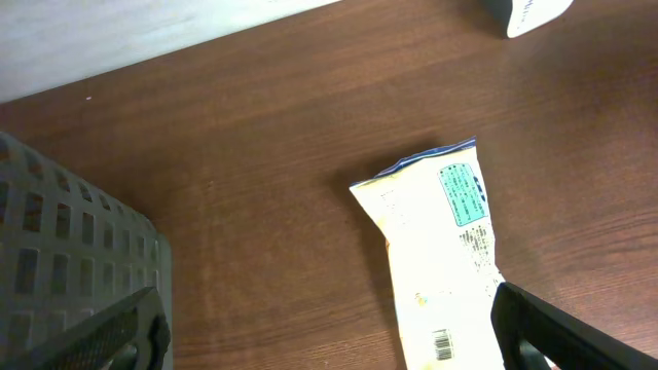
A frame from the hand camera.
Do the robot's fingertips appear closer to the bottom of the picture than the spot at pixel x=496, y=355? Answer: No.
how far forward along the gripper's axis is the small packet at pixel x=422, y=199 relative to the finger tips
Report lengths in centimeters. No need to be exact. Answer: 21 centimeters.
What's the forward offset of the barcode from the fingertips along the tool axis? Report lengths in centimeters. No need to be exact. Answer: 14 centimeters.
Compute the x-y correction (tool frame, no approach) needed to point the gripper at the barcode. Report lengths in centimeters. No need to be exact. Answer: Right by 10 centimeters, down by 19 centimeters.
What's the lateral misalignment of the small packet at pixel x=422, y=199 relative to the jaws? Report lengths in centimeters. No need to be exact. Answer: Right by 9 centimeters.
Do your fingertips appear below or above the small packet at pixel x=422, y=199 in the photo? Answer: Below.
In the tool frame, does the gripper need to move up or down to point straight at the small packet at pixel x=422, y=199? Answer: Down.
